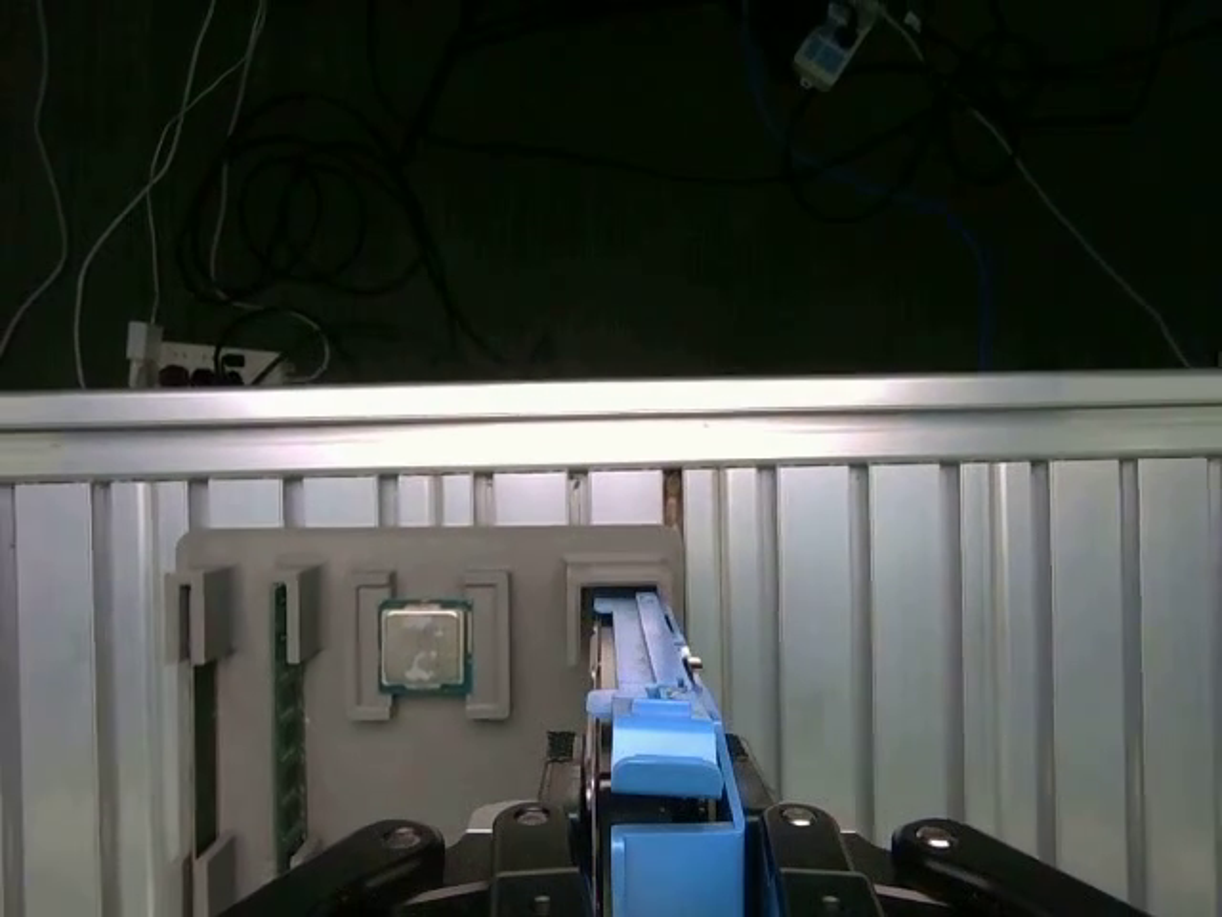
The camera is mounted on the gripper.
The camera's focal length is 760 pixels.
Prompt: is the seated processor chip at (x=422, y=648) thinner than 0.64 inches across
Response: No.

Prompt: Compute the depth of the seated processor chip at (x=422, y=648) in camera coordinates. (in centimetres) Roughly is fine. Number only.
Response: 30

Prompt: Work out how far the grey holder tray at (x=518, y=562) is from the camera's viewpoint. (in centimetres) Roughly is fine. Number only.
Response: 31

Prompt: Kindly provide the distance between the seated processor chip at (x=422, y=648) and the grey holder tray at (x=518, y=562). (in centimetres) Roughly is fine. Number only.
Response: 5

